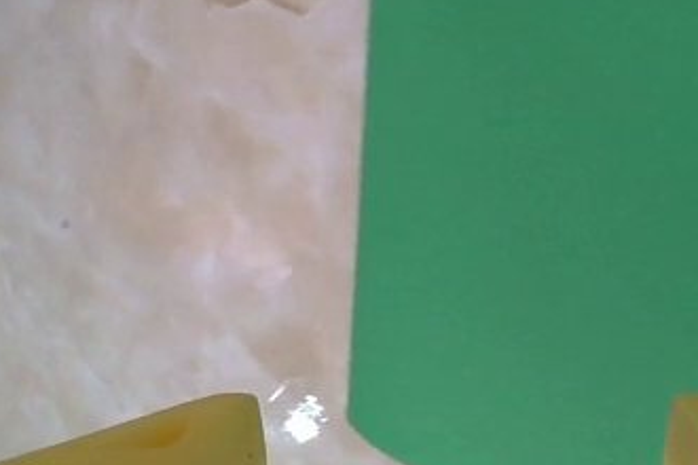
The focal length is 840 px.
the paper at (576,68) lateral side vs the fingertips:
right
the paper forward separation from the gripper tips along the approach axis (metres):
0.105
required vertical end effector shift to the paper, wrist frame (metres; use signs: + is down):
-0.001
